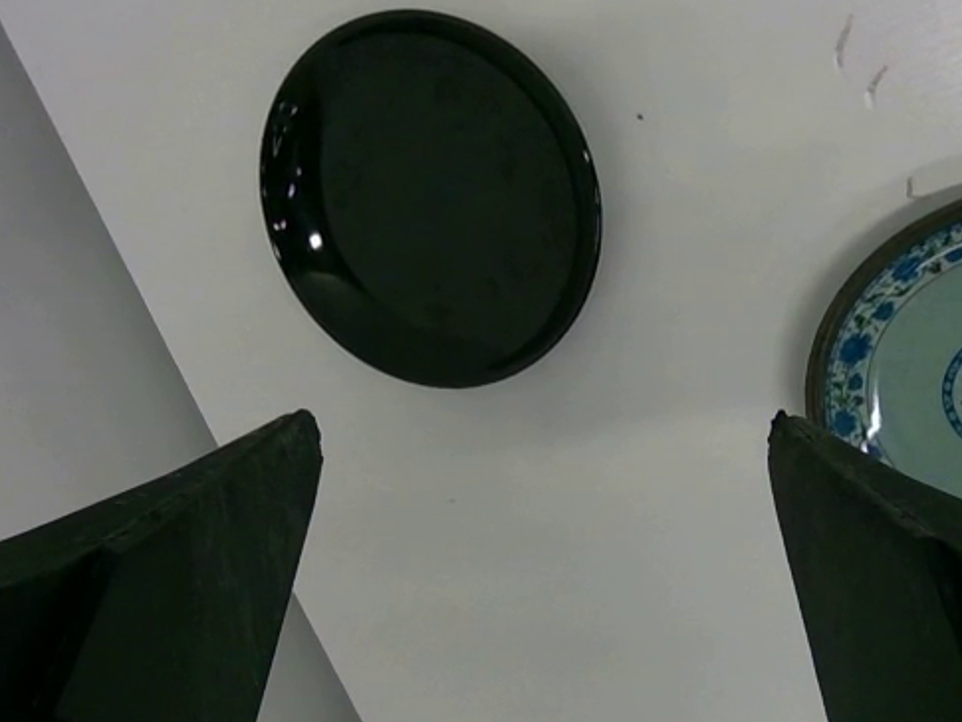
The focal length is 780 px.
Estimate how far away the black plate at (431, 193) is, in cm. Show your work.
True size ≈ 14.8 cm
Edges: (345, 27), (517, 371)
Size in the image = √((517 − 345)² + (371 − 27)²) = 385 px
Distance = focal length × true size ÷ size in the image = 780 × 14.8 ÷ 385 = 30.0 cm
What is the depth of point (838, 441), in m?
0.12
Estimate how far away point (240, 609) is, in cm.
11.4
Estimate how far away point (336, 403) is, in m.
0.38
